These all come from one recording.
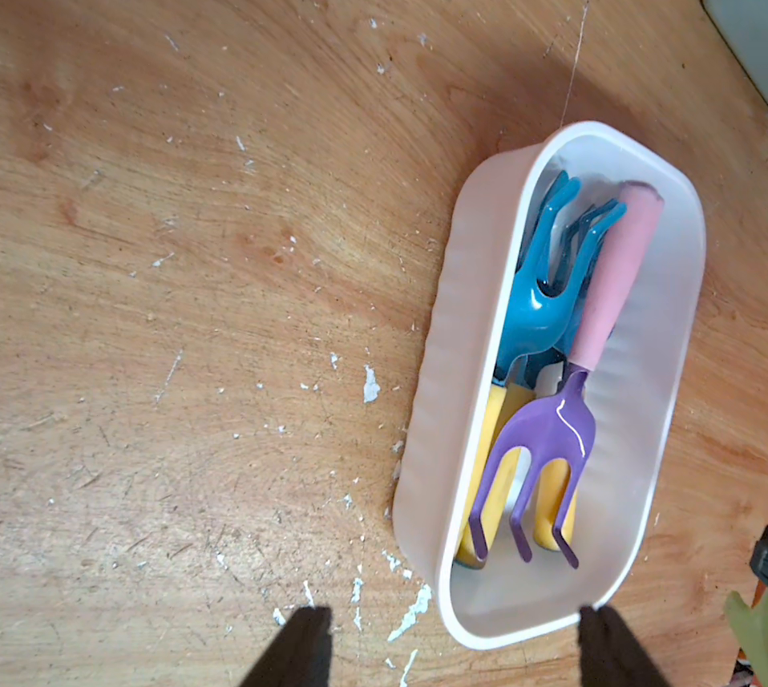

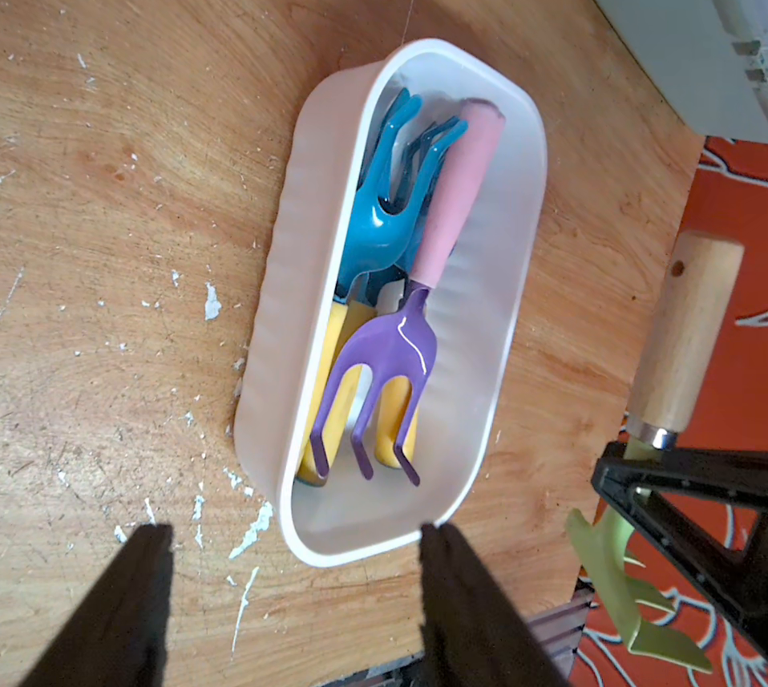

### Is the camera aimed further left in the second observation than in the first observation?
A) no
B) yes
A)

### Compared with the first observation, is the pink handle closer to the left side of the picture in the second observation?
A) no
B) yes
B)

